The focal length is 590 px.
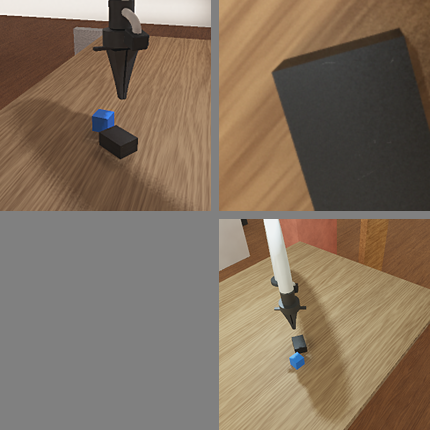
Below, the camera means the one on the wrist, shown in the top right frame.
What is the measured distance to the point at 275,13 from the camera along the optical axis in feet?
0.73

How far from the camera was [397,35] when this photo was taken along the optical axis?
0.651ft

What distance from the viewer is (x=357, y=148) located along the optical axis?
7.87 inches

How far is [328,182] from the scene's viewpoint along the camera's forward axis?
0.667 ft
